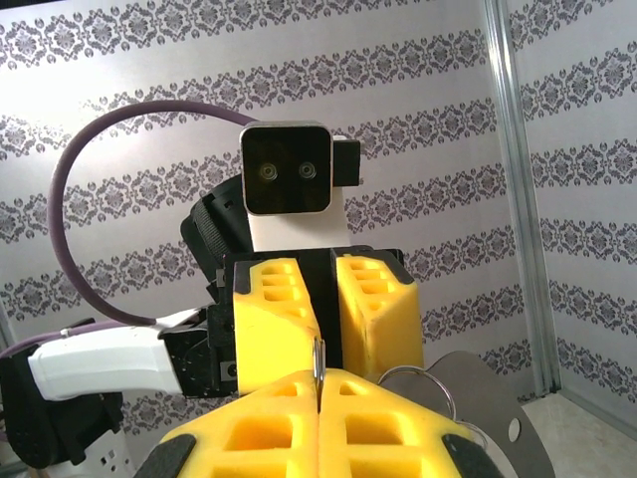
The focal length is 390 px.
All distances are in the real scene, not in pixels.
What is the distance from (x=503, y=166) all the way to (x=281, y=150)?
30.41 inches

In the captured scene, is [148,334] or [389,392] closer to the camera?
[389,392]

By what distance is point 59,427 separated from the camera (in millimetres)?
377

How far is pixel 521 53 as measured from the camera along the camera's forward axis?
2.489 ft

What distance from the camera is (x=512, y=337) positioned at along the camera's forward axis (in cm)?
88.0

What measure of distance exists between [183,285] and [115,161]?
24.9cm

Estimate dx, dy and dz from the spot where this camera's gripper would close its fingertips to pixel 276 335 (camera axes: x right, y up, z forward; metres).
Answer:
(-0.013, 0.008, 0.025)

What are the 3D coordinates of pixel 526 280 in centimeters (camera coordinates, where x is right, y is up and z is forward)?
(45.7, -8.2, 85.8)

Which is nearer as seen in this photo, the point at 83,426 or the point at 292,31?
the point at 83,426

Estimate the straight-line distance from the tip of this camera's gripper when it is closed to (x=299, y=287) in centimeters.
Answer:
5.2

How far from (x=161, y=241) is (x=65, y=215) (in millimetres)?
166

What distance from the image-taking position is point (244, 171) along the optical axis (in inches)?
7.21

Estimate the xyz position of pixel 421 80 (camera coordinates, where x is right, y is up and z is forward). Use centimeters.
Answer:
(20.4, 32.3, 77.2)

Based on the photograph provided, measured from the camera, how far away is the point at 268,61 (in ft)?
2.34

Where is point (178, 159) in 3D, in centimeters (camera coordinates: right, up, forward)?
(-25.2, 15.0, 70.2)

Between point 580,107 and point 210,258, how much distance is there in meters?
0.69

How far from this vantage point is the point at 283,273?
15.8cm

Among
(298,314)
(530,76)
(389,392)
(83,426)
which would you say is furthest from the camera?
(530,76)

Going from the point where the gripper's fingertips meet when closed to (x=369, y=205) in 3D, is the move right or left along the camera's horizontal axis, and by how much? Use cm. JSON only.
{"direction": "right", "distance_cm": 10.1}

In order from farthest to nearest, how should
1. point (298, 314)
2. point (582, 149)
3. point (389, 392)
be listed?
point (582, 149) → point (298, 314) → point (389, 392)

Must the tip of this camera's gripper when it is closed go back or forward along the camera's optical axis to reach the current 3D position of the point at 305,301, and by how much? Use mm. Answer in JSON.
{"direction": "forward", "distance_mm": 37}

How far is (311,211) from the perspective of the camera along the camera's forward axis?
196 millimetres

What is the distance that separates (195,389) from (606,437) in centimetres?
76.1

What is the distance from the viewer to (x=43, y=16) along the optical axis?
0.64 m

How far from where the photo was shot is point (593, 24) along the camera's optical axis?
0.61 meters

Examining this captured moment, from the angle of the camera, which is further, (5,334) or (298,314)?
(5,334)

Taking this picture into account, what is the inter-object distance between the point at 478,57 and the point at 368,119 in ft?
0.88
